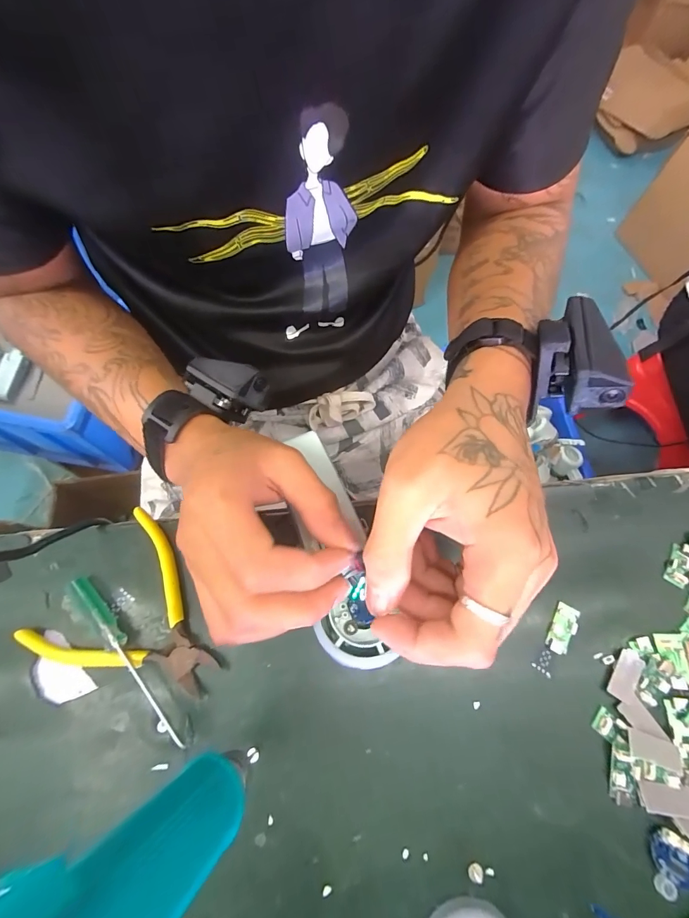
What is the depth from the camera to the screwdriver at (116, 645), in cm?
24.1
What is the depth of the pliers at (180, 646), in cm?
24.9
